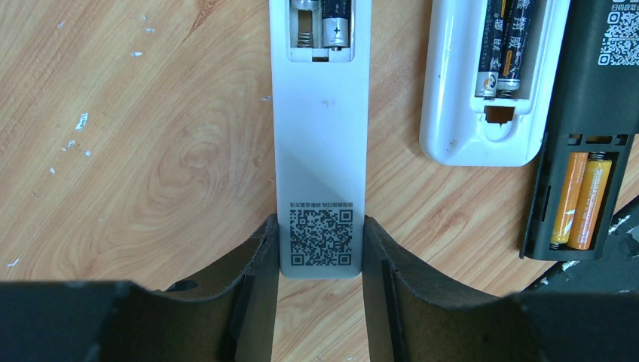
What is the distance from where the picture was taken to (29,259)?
152 millimetres

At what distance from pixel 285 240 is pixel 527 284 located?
0.425 ft

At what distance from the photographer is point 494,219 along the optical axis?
157mm

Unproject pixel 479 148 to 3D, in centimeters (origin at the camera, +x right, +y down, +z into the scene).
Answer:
(6.0, -1.4, 12.6)

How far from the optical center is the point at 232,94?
0.136m

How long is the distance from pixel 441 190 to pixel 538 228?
48mm

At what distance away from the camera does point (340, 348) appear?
0.173 m

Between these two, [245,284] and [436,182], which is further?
[436,182]

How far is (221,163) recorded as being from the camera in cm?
14.4

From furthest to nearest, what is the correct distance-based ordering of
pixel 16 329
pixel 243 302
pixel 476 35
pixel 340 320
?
pixel 340 320
pixel 476 35
pixel 243 302
pixel 16 329

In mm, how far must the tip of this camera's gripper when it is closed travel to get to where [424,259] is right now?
55

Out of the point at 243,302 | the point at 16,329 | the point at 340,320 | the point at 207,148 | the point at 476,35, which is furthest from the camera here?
the point at 340,320

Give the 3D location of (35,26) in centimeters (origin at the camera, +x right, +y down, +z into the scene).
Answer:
(-11.3, -6.1, 12.6)

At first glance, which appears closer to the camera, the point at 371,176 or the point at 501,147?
the point at 501,147

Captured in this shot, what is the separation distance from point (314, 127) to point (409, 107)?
1.83 inches

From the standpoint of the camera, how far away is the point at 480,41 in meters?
0.115

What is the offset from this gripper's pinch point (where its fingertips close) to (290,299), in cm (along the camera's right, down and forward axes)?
(-1.6, 4.1, 1.5)

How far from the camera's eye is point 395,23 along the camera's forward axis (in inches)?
5.17

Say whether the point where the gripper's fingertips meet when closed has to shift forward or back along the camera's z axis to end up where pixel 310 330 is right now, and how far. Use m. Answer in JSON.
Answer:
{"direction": "forward", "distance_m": 0.020}

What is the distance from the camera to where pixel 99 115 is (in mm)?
136

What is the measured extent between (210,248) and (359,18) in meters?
0.118

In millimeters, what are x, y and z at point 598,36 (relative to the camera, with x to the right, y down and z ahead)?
(104, -56, 122)

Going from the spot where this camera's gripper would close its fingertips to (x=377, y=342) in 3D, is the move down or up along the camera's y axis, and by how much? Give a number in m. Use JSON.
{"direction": "down", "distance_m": 0.030}

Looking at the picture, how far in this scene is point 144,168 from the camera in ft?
0.469

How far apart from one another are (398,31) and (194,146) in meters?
0.099

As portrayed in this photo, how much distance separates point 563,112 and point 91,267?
222 millimetres
